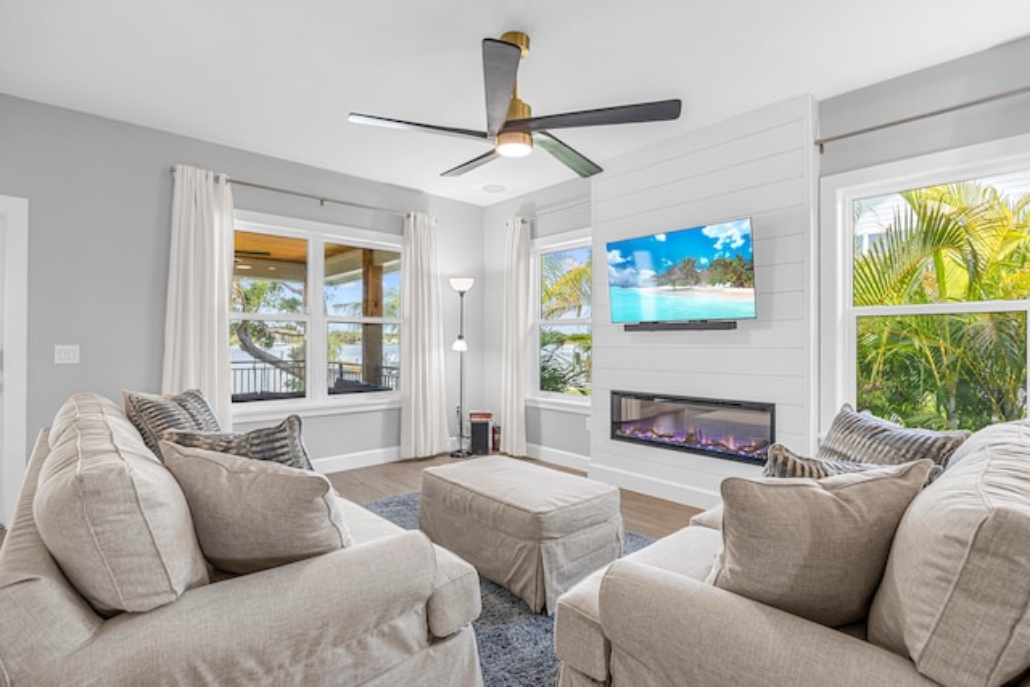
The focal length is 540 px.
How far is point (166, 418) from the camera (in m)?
2.116
